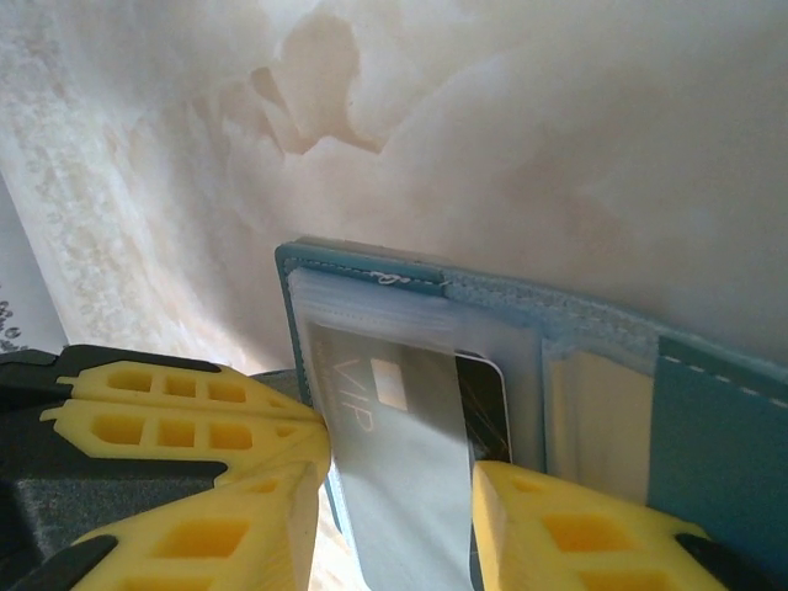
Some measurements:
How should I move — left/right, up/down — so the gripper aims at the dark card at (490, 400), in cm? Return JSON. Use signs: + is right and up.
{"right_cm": 1.7, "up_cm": 1.8}
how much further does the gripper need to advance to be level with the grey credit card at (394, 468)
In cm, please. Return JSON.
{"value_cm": 1.6}
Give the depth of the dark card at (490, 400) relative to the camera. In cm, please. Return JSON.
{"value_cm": 8.8}
